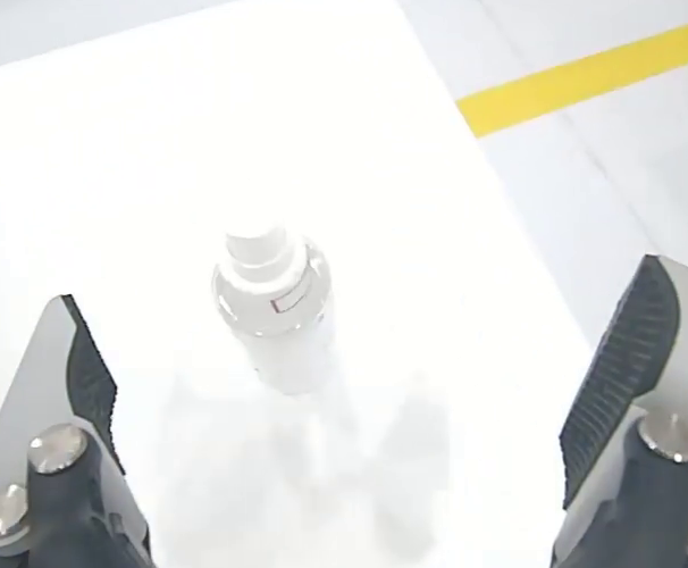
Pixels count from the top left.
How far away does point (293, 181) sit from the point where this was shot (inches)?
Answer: 11.9 in
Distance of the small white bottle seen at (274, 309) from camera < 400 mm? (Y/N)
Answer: Y
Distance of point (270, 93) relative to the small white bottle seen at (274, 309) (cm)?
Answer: 19.1 cm
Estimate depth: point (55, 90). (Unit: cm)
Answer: 32.9 cm
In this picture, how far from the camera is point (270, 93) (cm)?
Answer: 32.2 cm
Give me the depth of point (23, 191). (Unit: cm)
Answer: 30.6 cm
